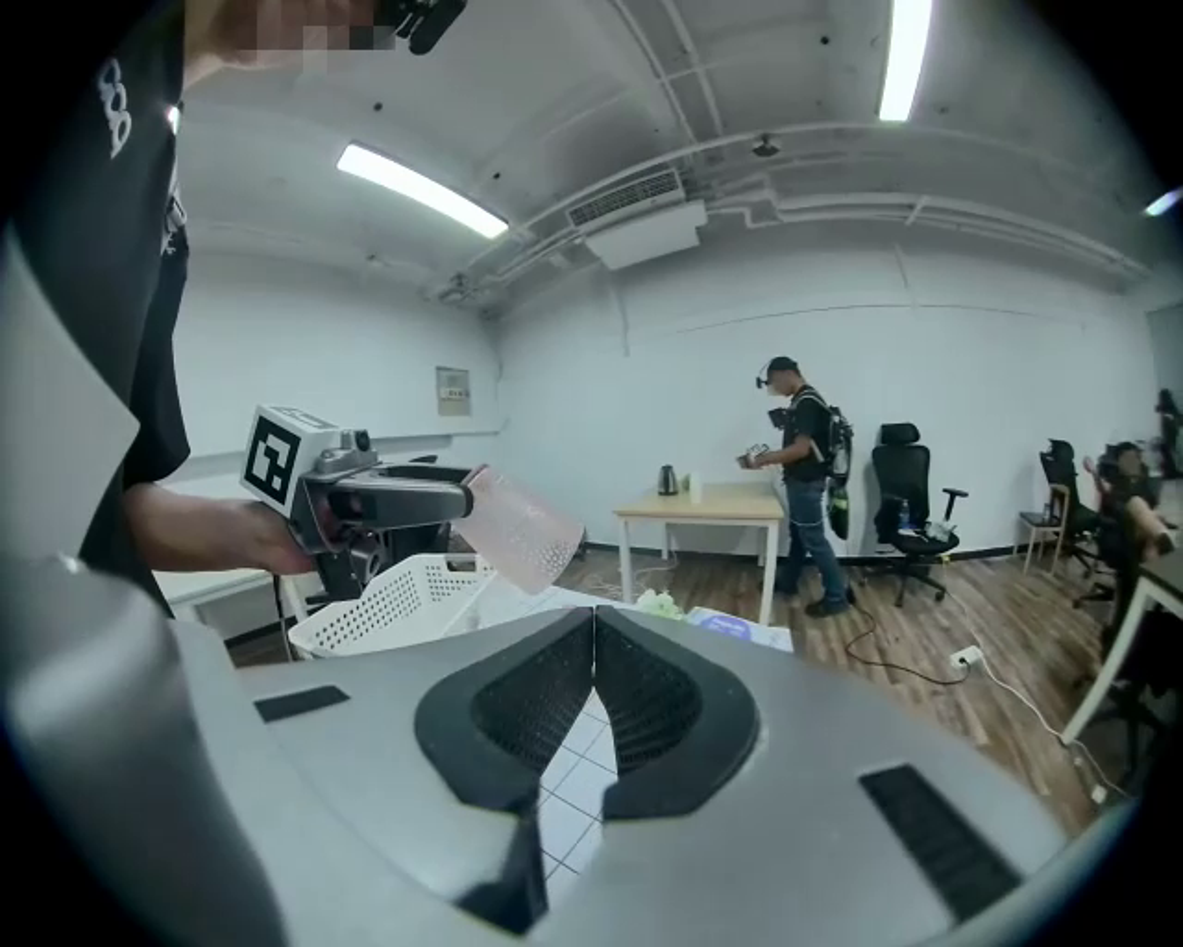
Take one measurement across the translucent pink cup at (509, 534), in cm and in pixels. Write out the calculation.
Physical size ≈ 6.5 cm
Edge pixels: (490, 565), (533, 496)
Size in the image = √((533 − 490)² + (565 − 496)²) = 81 px
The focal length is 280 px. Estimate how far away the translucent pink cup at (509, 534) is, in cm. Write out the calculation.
Depth = focal length × physical size / size in the image = 280 × 6.5 / 81 = 22.5 cm
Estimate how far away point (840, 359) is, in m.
1.710
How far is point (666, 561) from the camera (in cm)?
257.1
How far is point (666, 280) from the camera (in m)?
2.321
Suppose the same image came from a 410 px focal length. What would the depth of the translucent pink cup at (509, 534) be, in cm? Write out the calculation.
Depth = focal length × physical size / size in the image = 410 × 6.5 / 81 = 32.9 cm
